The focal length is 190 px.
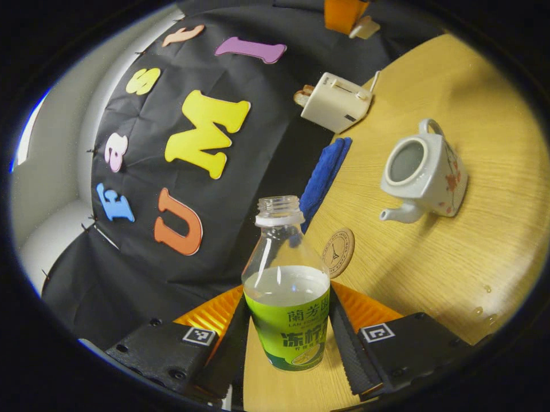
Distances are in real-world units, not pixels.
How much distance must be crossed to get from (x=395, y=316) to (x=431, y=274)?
0.174 ft

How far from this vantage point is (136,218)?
71.5 cm

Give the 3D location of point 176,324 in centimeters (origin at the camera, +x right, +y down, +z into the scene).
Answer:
(-5.2, 6.8, 6.4)

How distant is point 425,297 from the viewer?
0.08 m

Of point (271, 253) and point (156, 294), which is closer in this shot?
point (271, 253)

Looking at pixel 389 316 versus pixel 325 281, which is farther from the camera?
pixel 325 281

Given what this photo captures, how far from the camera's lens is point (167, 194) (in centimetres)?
67.8

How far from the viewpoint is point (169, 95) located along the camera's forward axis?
54.2 cm

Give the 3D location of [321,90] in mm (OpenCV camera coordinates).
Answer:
(100, -303, 330)

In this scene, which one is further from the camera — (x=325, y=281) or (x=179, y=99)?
(x=179, y=99)

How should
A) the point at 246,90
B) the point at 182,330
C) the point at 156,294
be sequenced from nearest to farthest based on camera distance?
the point at 182,330 → the point at 246,90 → the point at 156,294

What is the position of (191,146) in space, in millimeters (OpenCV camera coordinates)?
(-308, -249, 592)

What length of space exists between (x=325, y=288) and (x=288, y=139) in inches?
22.09

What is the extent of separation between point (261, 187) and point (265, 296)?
1.755ft

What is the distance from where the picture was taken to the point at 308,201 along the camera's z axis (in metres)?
0.47

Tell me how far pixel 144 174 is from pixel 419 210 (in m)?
0.92

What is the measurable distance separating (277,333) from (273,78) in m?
0.75

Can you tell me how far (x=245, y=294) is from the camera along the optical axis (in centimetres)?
10.6

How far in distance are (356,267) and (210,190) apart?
58.2cm

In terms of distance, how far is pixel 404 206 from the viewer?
0.343ft

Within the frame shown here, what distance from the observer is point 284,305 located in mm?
89

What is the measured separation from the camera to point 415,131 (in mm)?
178

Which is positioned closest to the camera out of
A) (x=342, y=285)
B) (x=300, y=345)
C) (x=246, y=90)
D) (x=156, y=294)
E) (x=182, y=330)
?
(x=182, y=330)
